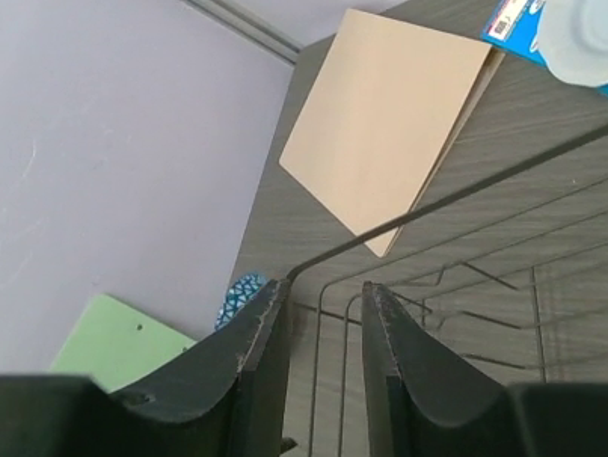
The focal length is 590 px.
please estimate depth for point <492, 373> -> Point <492, 373> sits about 452 mm away.
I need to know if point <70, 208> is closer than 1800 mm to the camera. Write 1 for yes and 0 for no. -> 1
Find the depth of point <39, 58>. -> Around 752 mm.
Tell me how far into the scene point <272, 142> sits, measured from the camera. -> About 903 mm.
